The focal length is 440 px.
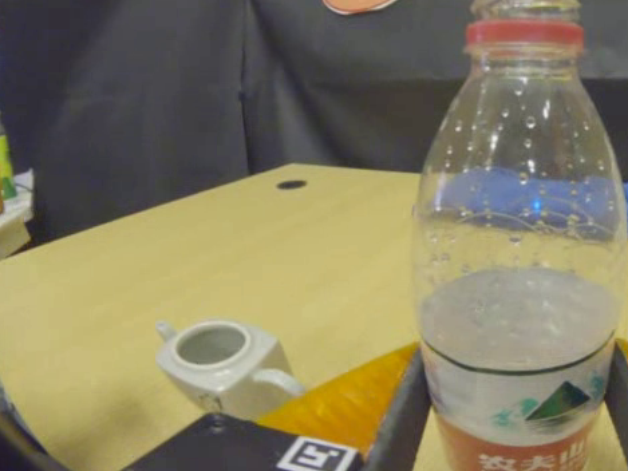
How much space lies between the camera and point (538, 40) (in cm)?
7.9

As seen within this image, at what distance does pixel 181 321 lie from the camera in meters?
0.381

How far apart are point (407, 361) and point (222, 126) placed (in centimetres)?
110.5

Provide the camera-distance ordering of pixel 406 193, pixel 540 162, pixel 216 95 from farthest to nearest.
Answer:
1. pixel 216 95
2. pixel 406 193
3. pixel 540 162

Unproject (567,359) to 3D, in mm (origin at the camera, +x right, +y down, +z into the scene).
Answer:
(59, 38, 91)

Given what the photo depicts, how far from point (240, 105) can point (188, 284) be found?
0.837 meters

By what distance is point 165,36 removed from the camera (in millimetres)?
940

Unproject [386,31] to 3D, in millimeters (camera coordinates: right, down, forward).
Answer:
(110, -432, 726)

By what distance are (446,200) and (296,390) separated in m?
0.135

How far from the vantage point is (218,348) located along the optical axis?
23.3cm

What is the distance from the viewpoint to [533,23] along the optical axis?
0.077m

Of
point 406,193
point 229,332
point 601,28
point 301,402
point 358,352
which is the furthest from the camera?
point 406,193

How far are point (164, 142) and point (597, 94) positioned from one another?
0.956m

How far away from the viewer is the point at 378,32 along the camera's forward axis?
742mm

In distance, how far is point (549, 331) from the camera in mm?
90

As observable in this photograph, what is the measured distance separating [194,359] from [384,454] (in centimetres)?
15.8

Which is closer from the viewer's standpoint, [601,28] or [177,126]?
[601,28]

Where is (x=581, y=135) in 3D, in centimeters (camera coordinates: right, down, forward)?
(6.0, -2.5, 8.1)

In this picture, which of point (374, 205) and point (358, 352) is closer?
point (358, 352)

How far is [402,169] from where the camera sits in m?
0.812

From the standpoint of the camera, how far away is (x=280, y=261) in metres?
0.477

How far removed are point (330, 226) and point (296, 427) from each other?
46.9 centimetres
